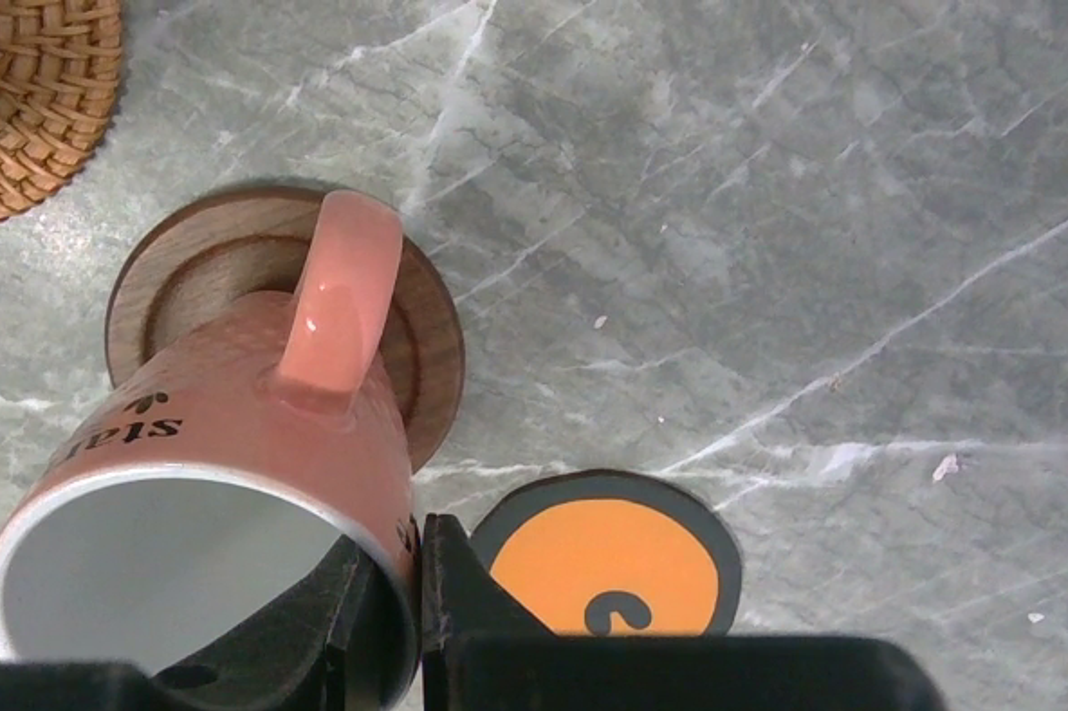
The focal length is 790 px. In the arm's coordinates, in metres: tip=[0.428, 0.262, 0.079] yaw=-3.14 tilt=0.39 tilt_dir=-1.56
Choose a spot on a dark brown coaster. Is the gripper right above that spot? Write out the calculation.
Dark brown coaster: at (224, 251)
Going straight down, the gripper lands at: (417, 395)
Gap right in the image ≈ -0.044 m
Gap up in the image ≈ 0.038 m
Image right, in the arm's axes = (cos(yaw), sin(yaw)) = (cos(-3.14), sin(-3.14)) = (-1.000, -0.002)
Image up, in the arm's axes = (-sin(yaw), cos(yaw)) = (0.002, -1.000)
Move = gap right × image right + gap up × image up = -0.044 × (-1.000, -0.002) + 0.038 × (0.002, -1.000) = (0.044, -0.038) m
Goal = tip + move = (0.428, 0.262) + (0.044, -0.038) = (0.472, 0.224) m
Length of the move = √(0.044² + (-0.038)²) = 0.058 m
Lined up (within 0.02 m)? 0.058 ≥ 0.02, so no
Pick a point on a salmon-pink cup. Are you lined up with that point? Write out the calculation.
Salmon-pink cup: at (235, 461)
Going straight down, the gripper lands at: (417, 395)
Gap right in the image ≈ -0.022 m
Gap up in the image ≈ 0.032 m (measured parallel to the ground, though from here the point appears below the landing spot)
Image right, in the arm's axes = (cos(yaw), sin(yaw)) = (cos(-3.14), sin(-3.14)) = (-1.000, -0.002)
Image up, in the arm's axes = (-sin(yaw), cos(yaw)) = (0.002, -1.000)
Move = gap right × image right + gap up × image up = -0.022 × (-1.000, -0.002) + 0.032 × (0.002, -1.000) = (0.022, -0.032) m
Goal = tip + move = (0.428, 0.262) + (0.022, -0.032) = (0.450, 0.230) m
Length of the move = √(0.022² + (-0.032)²) = 0.039 m
Lined up (within 0.02 m)? 0.039 ≥ 0.02, so no
